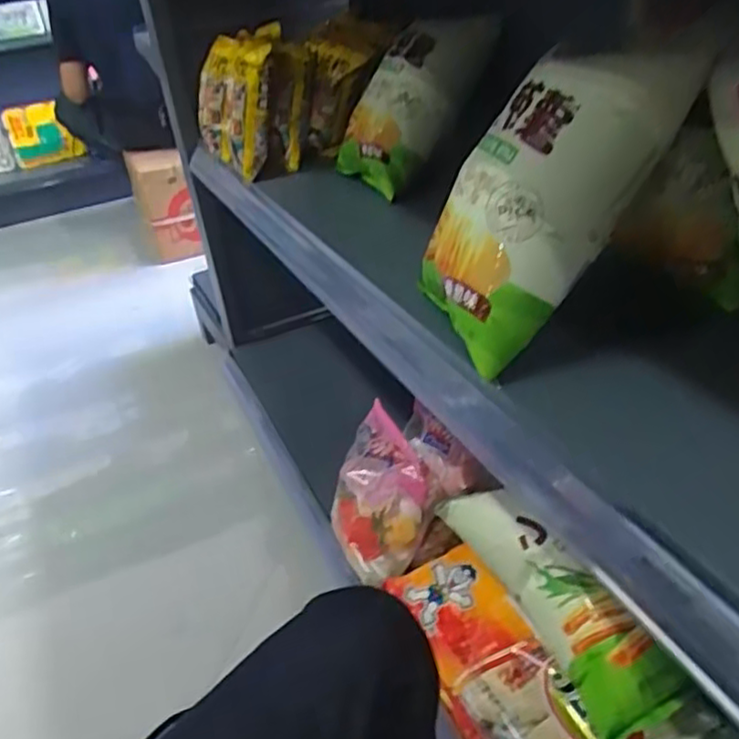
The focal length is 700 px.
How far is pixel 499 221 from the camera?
1.638 ft

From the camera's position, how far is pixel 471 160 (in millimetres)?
547

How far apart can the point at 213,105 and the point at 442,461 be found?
0.745 meters

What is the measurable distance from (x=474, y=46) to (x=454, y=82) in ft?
0.164

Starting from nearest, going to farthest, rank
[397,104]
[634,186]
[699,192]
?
[634,186]
[699,192]
[397,104]

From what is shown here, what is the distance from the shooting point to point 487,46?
87.5 cm

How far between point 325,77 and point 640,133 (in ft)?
2.357

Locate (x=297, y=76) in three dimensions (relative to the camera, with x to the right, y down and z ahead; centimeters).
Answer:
(-10.5, -43.2, 102.6)

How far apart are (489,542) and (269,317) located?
1.208 metres

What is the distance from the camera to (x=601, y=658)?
0.545m

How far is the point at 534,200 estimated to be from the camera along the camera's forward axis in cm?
49.0

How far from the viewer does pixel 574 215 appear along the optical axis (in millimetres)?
491

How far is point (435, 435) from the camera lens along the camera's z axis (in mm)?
916

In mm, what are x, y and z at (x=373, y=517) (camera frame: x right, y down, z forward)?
(5, 185, 871)

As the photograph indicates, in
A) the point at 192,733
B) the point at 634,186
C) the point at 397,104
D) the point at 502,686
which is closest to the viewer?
the point at 192,733

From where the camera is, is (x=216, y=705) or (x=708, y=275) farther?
(x=708, y=275)

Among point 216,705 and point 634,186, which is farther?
point 634,186

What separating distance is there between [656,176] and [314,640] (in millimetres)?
423

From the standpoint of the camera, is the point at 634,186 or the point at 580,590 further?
the point at 580,590

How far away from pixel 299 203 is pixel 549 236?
0.584m

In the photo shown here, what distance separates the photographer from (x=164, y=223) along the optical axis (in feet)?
8.823

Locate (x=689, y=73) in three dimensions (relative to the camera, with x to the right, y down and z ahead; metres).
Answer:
(0.200, -0.185, 0.436)

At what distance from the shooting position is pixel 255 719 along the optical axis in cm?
40.2
